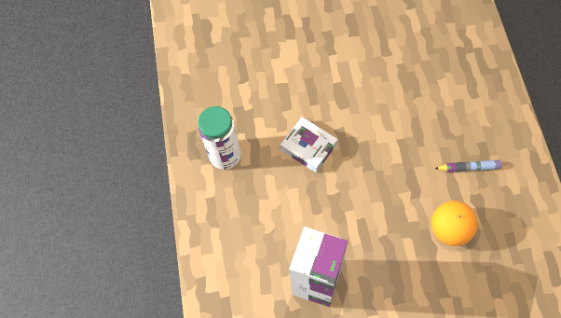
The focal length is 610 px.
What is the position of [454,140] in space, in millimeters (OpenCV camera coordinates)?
(339, -36, 1177)

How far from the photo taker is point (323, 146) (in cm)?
115.4

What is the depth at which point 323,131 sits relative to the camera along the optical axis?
116.7 centimetres

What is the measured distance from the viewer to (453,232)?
3.405 ft

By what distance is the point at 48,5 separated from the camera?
2124 mm

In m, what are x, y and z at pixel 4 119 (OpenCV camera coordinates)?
(-0.848, -0.120, 1.959)

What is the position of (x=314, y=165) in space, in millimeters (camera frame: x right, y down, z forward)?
(64, 12, 1140)

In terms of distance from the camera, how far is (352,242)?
110.5 cm

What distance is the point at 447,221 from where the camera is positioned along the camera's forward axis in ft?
3.42

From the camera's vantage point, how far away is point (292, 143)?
1159 mm

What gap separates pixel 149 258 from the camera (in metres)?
1.77

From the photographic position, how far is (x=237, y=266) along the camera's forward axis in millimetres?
1098
